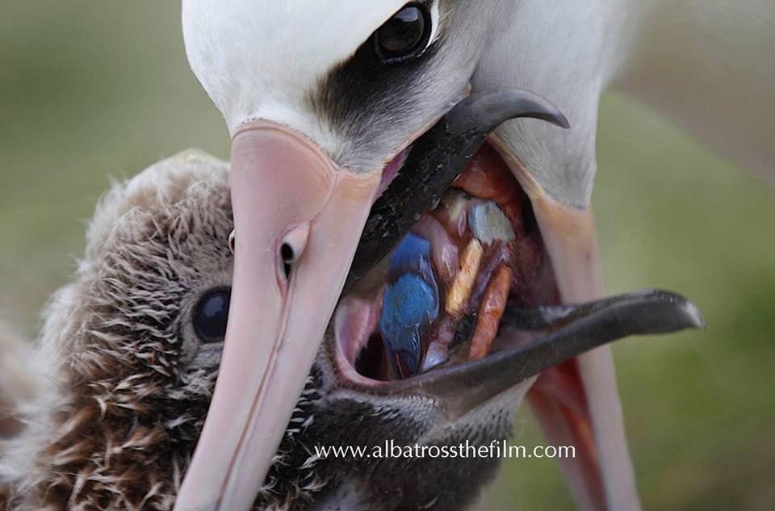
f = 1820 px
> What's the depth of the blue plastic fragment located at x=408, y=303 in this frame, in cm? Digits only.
41
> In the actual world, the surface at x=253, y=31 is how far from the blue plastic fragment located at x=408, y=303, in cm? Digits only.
8
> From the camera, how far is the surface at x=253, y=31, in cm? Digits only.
37
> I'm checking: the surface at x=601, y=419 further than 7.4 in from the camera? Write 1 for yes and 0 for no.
1
